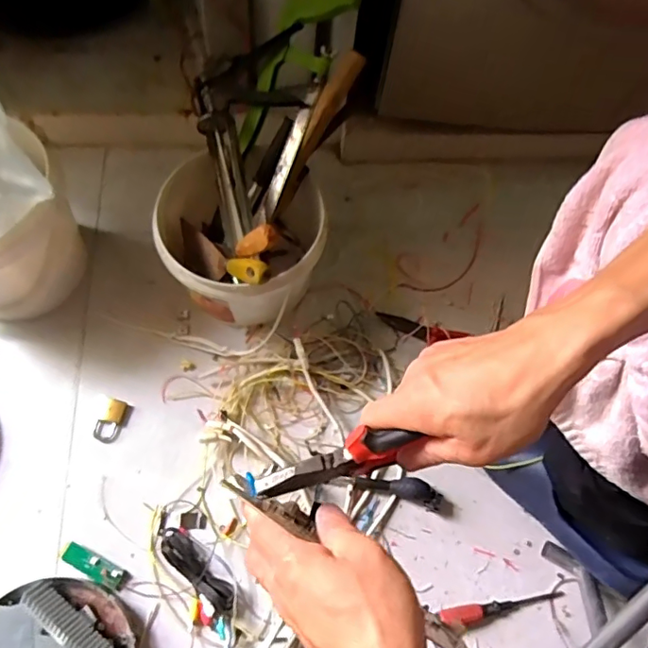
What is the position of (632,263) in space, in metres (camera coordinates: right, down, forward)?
(0.181, -0.036, 0.311)

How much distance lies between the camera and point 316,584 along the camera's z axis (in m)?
0.29

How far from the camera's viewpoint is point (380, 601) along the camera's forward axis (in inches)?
11.02

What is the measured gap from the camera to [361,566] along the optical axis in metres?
0.29

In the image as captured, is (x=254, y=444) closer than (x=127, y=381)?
Yes

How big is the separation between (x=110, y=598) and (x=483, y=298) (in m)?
0.67

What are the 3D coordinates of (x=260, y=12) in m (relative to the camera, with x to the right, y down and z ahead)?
(-0.092, -0.448, 0.763)

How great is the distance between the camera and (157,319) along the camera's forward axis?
797mm

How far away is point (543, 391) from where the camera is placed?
0.30 meters

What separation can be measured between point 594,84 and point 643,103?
88mm

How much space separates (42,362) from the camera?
75.6 cm

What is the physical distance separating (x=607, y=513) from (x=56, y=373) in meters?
0.73

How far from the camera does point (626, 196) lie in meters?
0.39

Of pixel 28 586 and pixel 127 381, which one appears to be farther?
pixel 127 381

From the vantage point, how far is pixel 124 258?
2.721 feet

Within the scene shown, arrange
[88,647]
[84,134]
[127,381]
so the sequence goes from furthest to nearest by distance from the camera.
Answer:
[84,134] > [127,381] > [88,647]

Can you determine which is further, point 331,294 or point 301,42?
point 331,294

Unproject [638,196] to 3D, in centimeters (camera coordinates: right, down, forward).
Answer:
(22.8, -9.2, 38.5)

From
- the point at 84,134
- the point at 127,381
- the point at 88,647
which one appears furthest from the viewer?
the point at 84,134

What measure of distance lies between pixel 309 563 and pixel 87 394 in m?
0.55

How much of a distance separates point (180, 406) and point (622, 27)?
2.582 ft

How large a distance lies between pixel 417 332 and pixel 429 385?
0.50 m

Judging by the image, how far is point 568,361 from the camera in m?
0.30
